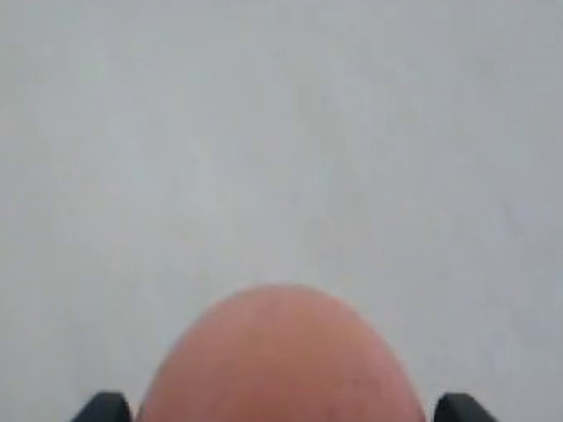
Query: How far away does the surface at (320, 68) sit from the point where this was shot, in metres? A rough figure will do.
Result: About 0.49 m.
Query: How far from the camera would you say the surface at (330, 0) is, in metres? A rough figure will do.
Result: About 0.53 m.
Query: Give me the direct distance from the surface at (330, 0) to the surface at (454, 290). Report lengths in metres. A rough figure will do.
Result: About 0.22 m.
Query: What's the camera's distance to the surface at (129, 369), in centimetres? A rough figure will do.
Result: About 37 cm.
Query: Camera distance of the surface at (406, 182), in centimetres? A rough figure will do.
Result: About 44 cm.
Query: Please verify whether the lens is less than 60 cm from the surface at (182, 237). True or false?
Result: True.
